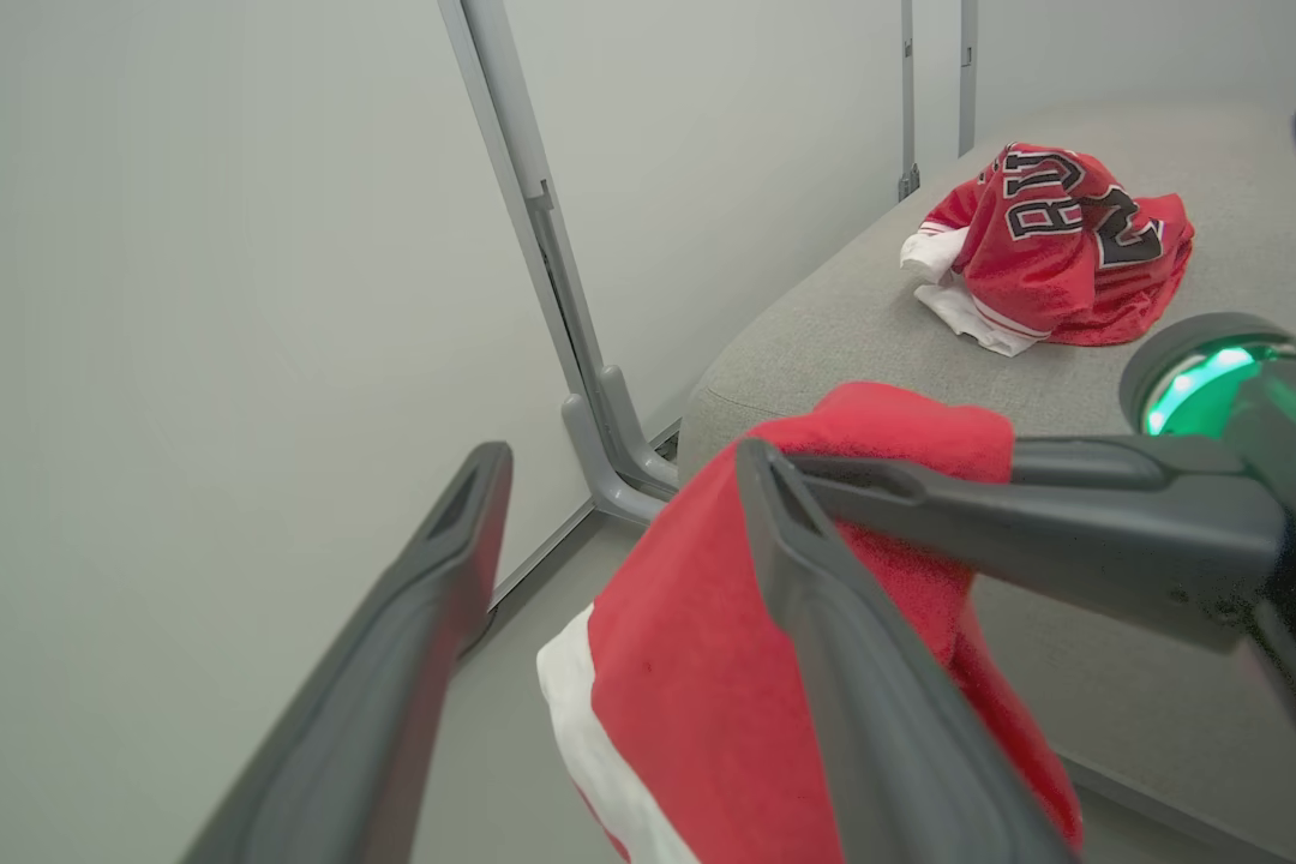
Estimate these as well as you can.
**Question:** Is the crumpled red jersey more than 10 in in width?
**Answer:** no

